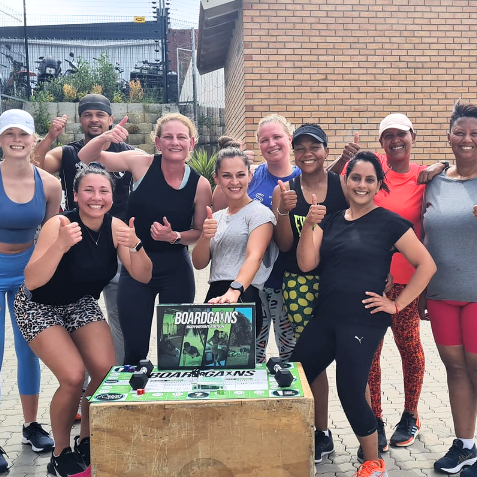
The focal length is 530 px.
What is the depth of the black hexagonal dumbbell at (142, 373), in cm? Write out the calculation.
Endpoints: (147, 360), (134, 390)
Real size ≈ 16.3 cm
Size in pixels = sqrt((147 - 134)^2 + (390 - 360)^2) = 33 px
Depth = focal length * real size / size in pixels = 530 * 16.3 / 33 = 261.8 cm
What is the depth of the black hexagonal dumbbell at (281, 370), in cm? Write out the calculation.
Endpoints: (270, 357), (289, 386)
Real size ≈ 17.1 cm
Size in pixels = sqrt((289 - 270)^2 + (386 - 357)^2) = 35 px
Depth = focal length * real size / size in pixels = 530 * 17.1 / 35 = 258.9 cm
